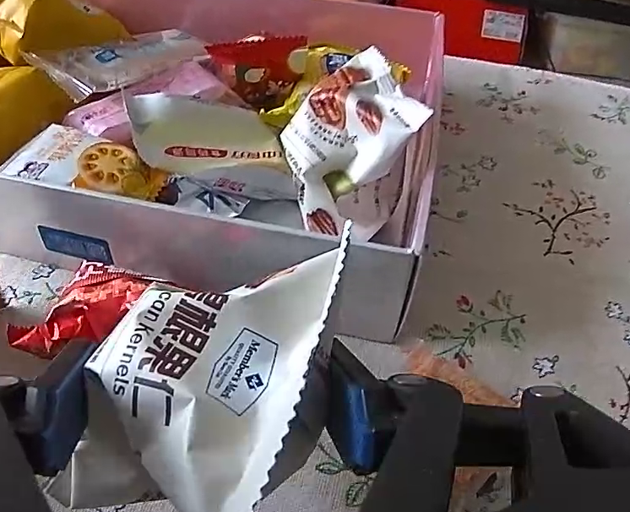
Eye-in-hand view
i need the depth for the white pecan-kernel bag at (210, 377)
[millimeters]

About 114 mm

From where this photo was taken, how far away is pixel (78, 202)? [millimeters]

About 213 mm

whether pixel (320, 70) is farther from the viewer than pixel (187, 425)

Yes

Estimate the distance between the camera and pixel (290, 454). [millimeters]

About 109 mm

What's the depth to pixel (606, 78)? [millimeters]

About 1039 mm

Is pixel (57, 322) or is pixel (247, 56) the farther one from the camera?

Pixel (247, 56)

